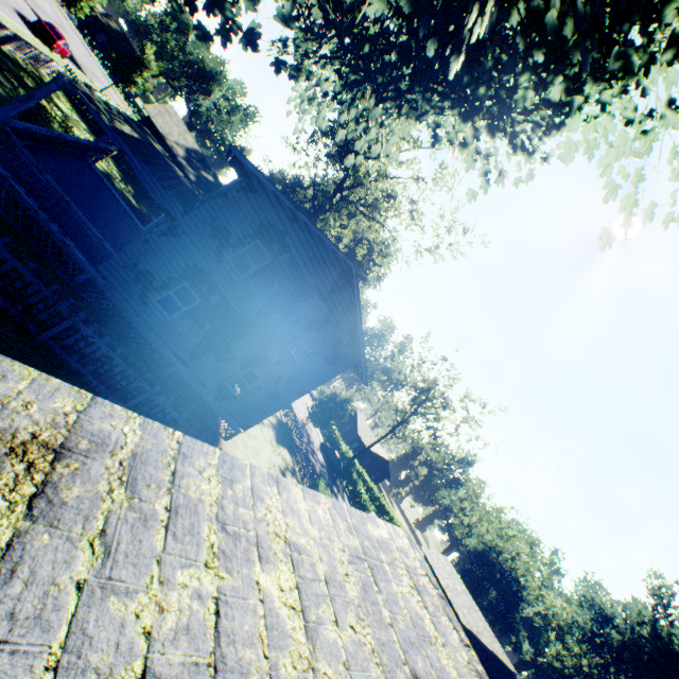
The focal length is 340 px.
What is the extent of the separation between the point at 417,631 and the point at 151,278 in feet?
47.2

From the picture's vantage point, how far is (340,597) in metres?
2.75

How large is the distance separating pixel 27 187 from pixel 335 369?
47.0 ft

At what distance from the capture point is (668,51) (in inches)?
178

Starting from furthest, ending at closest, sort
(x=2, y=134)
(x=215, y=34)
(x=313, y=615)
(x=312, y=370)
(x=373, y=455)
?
1. (x=373, y=455)
2. (x=312, y=370)
3. (x=215, y=34)
4. (x=2, y=134)
5. (x=313, y=615)

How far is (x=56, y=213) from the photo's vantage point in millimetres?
12875

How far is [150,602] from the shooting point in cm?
176

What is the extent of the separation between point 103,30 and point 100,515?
3483 inches

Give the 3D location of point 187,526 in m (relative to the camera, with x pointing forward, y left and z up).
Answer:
(2.27, 1.02, -1.25)

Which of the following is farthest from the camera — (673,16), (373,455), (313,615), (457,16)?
(373,455)

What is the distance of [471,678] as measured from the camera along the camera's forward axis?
3135mm

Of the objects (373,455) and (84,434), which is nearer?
(84,434)

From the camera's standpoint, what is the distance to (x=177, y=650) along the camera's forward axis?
1.68m

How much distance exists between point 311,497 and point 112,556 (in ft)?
6.86

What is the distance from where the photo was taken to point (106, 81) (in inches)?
2000

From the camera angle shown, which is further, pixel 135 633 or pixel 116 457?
pixel 116 457

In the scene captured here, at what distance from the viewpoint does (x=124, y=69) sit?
130 feet

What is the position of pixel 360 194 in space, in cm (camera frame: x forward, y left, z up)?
(3428, -209, 1462)

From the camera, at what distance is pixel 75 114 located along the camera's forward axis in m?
26.4

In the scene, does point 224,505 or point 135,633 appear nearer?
point 135,633

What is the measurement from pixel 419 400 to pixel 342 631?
47.5 m

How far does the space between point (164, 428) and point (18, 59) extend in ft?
106

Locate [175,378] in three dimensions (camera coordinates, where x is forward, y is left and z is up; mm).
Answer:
(15805, 7631, -1803)
